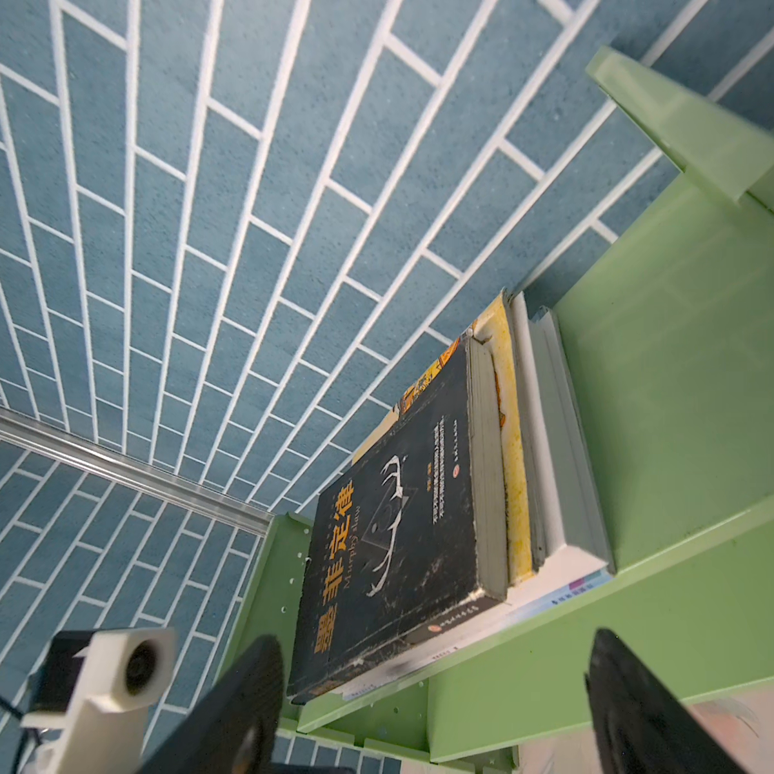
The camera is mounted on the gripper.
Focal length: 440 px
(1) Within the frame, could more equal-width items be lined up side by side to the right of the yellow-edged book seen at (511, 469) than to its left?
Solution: no
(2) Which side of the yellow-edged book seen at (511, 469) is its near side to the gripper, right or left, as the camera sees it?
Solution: left
